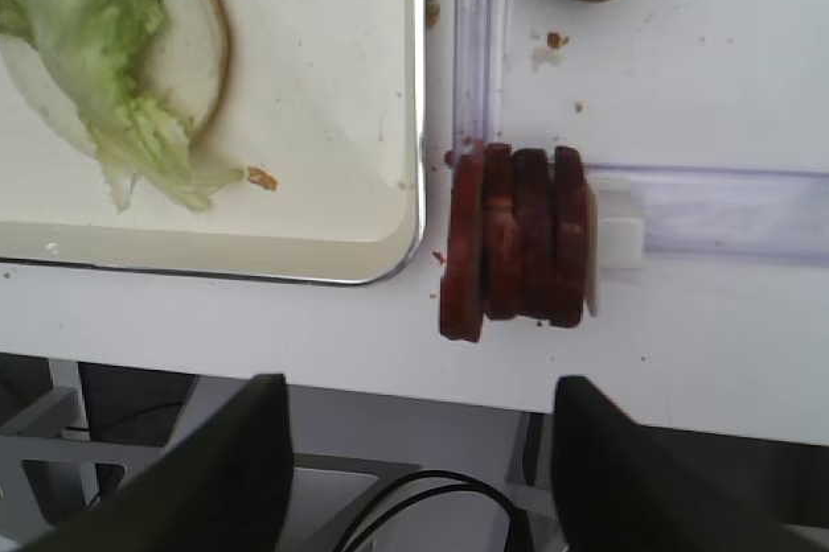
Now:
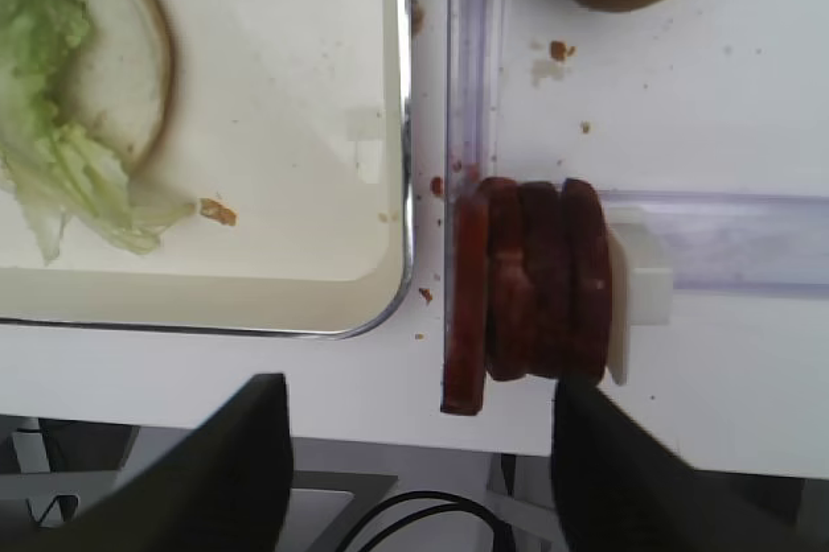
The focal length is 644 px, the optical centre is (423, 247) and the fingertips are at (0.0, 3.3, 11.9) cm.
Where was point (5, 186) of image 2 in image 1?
[87, 149]
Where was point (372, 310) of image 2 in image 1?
[389, 263]
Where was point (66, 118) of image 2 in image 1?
[141, 91]
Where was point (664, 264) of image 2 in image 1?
[637, 216]
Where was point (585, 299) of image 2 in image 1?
[564, 240]
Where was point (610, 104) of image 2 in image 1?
[600, 87]
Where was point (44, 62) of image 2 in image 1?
[126, 43]
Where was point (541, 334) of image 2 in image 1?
[527, 271]
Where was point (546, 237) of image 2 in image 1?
[533, 189]
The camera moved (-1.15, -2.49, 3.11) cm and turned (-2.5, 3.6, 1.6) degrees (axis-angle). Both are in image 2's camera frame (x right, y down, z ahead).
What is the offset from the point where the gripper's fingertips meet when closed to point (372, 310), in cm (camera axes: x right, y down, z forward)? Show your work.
In image 1: (389, 263)
Lens distortion: small
With the camera's turn undone = (389, 263) rotated by (2.5, -3.6, -1.6) degrees = (348, 236)
Parallax in y = 236 - 310 = -74 px
Pixels from centre = 236 - 247 = -11 px
Depth = (focal length * move down - pixels from centre * move ahead) / parallax = (644 * (-2.49) - (-11) * 3.11) / (-74) = (-1603.56 - (-34.21)) / (-74) = -1569.35 / (-74) = 21.2 cm
Right of the camera = (x - centre x) * depth / focal length = (372 - 423) * 21.2 / 644 = -1.7 cm
Down from the camera = (y - centre y) * depth / focal length = (310 - 247) * 21.2 / 644 = 2.1 cm
From the fingertips = (right, down, depth) - fingertips = (-1.7, 2.1, 21.2) - (0.0, 3.3, 11.9) = (-1.7, -1.2, 9.3) cm
Between the fingers? no
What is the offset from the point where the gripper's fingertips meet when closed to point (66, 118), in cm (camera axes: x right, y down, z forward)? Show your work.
In image 1: (141, 91)
Lens distortion: small
With the camera's turn undone = (141, 91) rotated by (2.5, -3.6, -1.6) degrees = (83, 64)
Parallax in y = 64 - 118 = -54 px
Pixels from centre = 64 - 247 = -183 px
Depth = (focal length * move down - pixels from centre * move ahead) / parallax = (644 * (-2.49) - (-183) * 3.11) / (-54) = (-1603.56 - (-569.13)) / (-54) = -1034.43 / (-54) = 19.2 cm
Right of the camera ≈ -10.5 cm
Down from the camera ≈ -3.8 cm
From the fingertips = (right, down, depth) - fingertips = (-10.5, -3.8, 19.2) - (0.0, 3.3, 11.9) = (-10.5, -7.1, 7.3) cm
Between the fingers? no
